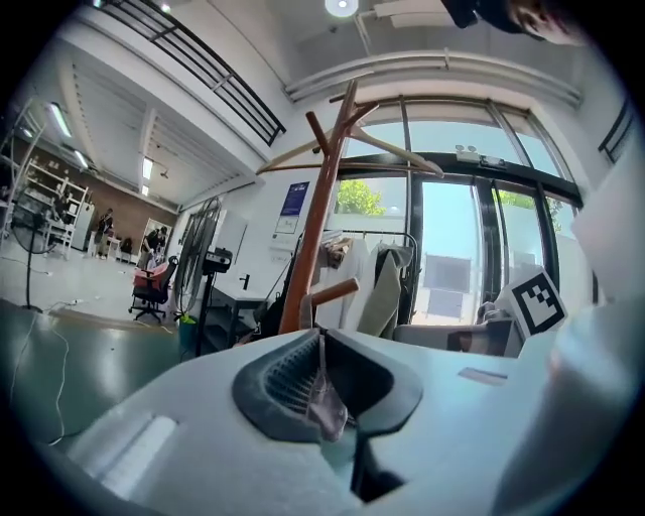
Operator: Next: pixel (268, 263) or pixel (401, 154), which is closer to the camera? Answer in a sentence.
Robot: Measured from the camera, the closer of pixel (268, 263) and pixel (401, 154) is pixel (401, 154).
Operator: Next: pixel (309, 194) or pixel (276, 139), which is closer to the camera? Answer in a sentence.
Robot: Measured from the camera, the closer of pixel (309, 194) and pixel (276, 139) is pixel (309, 194).
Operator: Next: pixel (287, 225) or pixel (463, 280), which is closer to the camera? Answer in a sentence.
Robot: Measured from the camera, the closer of pixel (287, 225) and pixel (463, 280) is pixel (463, 280).
